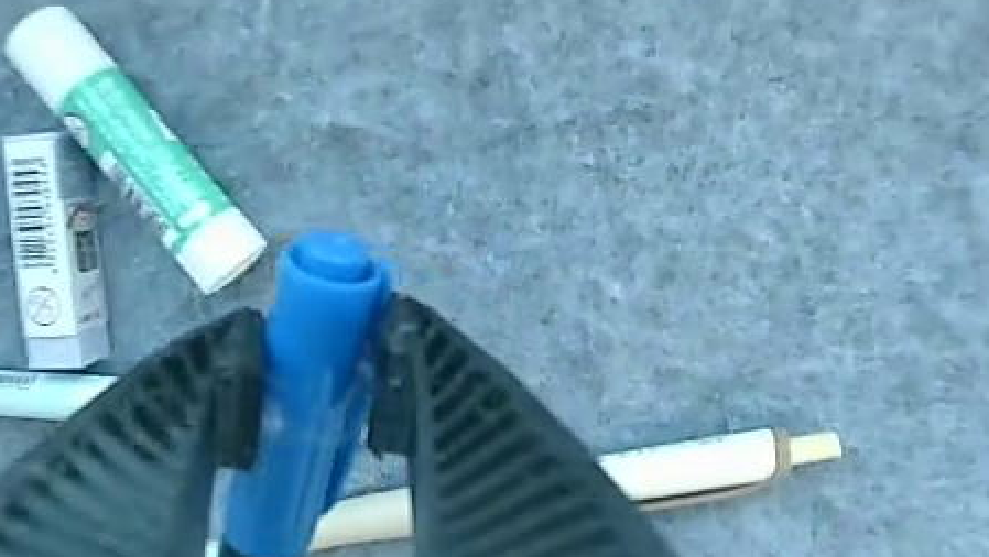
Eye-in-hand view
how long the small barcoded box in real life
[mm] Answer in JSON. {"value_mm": 60}
